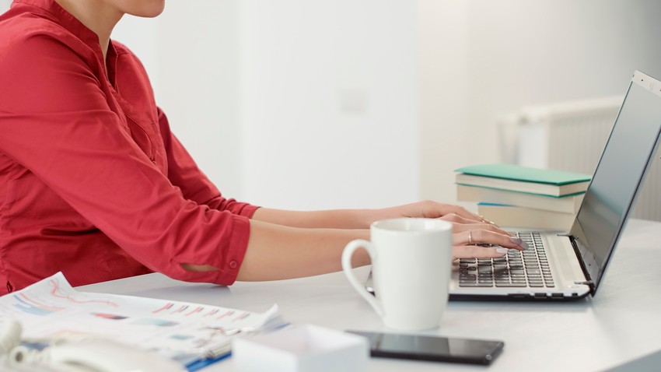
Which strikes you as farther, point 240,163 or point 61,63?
point 240,163

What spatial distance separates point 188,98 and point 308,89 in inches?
18.3

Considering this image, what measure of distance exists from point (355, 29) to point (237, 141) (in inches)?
26.4

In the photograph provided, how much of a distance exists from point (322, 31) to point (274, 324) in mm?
2390

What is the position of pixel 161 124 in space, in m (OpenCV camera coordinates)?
(-0.31, -0.11, 1.47)

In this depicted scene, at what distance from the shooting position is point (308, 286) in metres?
1.07

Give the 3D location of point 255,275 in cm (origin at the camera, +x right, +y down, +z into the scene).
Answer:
(-10, 12, 106)

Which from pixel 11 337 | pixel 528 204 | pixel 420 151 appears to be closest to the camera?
pixel 11 337

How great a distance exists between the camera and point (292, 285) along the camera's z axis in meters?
1.08

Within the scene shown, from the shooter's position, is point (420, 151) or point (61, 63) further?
point (420, 151)

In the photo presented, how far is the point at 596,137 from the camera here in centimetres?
329

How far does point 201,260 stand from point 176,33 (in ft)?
7.05

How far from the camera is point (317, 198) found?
3.24 meters

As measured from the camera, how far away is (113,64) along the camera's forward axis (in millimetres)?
1345

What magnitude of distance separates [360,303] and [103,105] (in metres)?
0.43

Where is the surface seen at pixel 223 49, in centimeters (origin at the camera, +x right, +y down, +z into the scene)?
(-42, -53, 319)

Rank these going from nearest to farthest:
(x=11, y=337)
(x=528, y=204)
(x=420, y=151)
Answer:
(x=11, y=337), (x=528, y=204), (x=420, y=151)

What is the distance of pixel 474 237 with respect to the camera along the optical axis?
42.3 inches

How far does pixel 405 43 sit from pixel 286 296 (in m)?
2.02

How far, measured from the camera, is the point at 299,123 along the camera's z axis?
10.6 feet

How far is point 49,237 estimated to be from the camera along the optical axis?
46.6 inches

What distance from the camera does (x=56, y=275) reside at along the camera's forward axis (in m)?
1.00

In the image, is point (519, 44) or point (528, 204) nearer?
point (528, 204)
